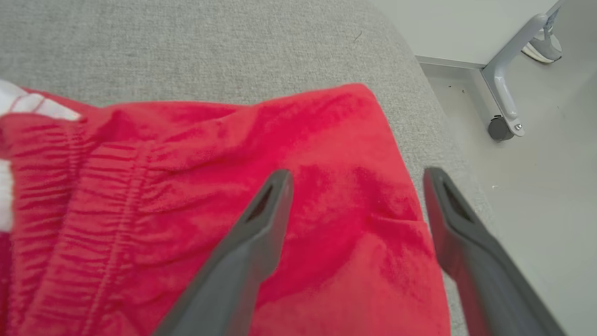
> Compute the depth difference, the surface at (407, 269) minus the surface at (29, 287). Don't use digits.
Three centimetres.
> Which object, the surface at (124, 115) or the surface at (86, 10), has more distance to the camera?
The surface at (86, 10).
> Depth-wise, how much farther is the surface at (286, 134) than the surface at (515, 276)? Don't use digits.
Seven centimetres.
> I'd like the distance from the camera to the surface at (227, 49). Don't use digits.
Twenty centimetres.
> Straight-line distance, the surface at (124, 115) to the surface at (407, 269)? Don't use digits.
Twelve centimetres.
